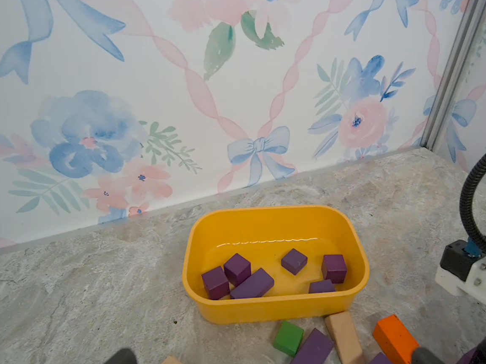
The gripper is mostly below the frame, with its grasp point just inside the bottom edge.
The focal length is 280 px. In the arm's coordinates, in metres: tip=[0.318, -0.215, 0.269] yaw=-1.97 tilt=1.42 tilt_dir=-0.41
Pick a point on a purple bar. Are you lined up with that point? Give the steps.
Purple bar: pixel (315, 348)
Going straight down, the gripper lands: below the picture
Gap right in the picture ≈ 0.054 m
Gap up in the picture ≈ 0.129 m
Picture right, in the arm's axes = (cos(yaw), sin(yaw)) = (cos(-1.97), sin(-1.97)) = (-0.389, -0.921)
Picture up, in the arm's axes = (-sin(yaw), cos(yaw)) = (0.921, -0.389)
Move = gap right × picture right + gap up × picture up = 0.054 × (-0.389, -0.921) + 0.129 × (0.921, -0.389) = (0.098, -0.100) m
Goal = tip + move = (0.318, -0.215) + (0.098, -0.100) = (0.416, -0.315) m
Distance to move = √(0.098² + (-0.100)²) = 0.140 m
Lined up (within 0.02 m)? 0.140 ≥ 0.02, so no
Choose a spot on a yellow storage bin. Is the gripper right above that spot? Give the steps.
Yellow storage bin: pixel (259, 232)
Going straight down, the gripper lands: below the picture
Gap right in the picture ≈ -0.020 m
Gap up in the picture ≈ 0.304 m
Picture right, in the arm's axes = (cos(yaw), sin(yaw)) = (cos(-1.97), sin(-1.97)) = (-0.389, -0.921)
Picture up, in the arm's axes = (-sin(yaw), cos(yaw)) = (0.921, -0.389)
Move = gap right × picture right + gap up × picture up = -0.020 × (-0.389, -0.921) + 0.304 × (0.921, -0.389) = (0.288, -0.100) m
Goal = tip + move = (0.318, -0.215) + (0.288, -0.100) = (0.606, -0.315) m
Distance to move = √(0.288² + (-0.100)²) = 0.305 m
Lined up (within 0.02 m)? 0.305 ≥ 0.02, so no
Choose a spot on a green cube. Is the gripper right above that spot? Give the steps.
Green cube: pixel (290, 336)
Going straight down, the gripper lands: below the picture
Gap right in the picture ≈ 0.024 m
Gap up in the picture ≈ 0.143 m
Picture right, in the arm's axes = (cos(yaw), sin(yaw)) = (cos(-1.97), sin(-1.97)) = (-0.389, -0.921)
Picture up, in the arm's axes = (-sin(yaw), cos(yaw)) = (0.921, -0.389)
Move = gap right × picture right + gap up × picture up = 0.024 × (-0.389, -0.921) + 0.143 × (0.921, -0.389) = (0.122, -0.078) m
Goal = tip + move = (0.318, -0.215) + (0.122, -0.078) = (0.440, -0.293) m
Distance to move = √(0.122² + (-0.078)²) = 0.145 m
Lined up (within 0.02 m)? 0.145 ≥ 0.02, so no
